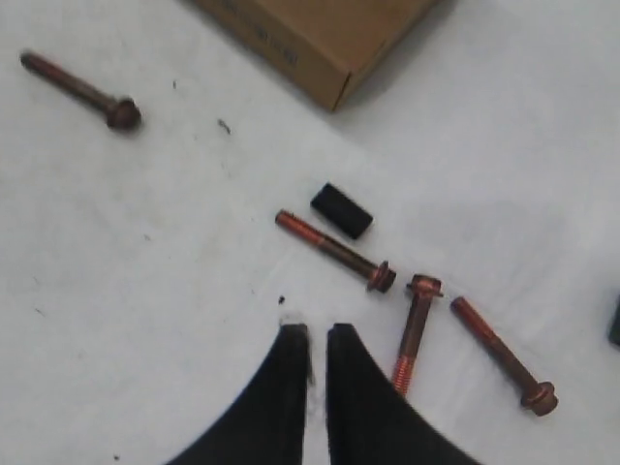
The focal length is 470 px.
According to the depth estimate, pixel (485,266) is 0.293 m from the camera.
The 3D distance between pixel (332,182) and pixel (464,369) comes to 0.135 m.
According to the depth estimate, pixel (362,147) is 0.304 m from the camera.
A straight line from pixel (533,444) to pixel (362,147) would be 0.201 m long.
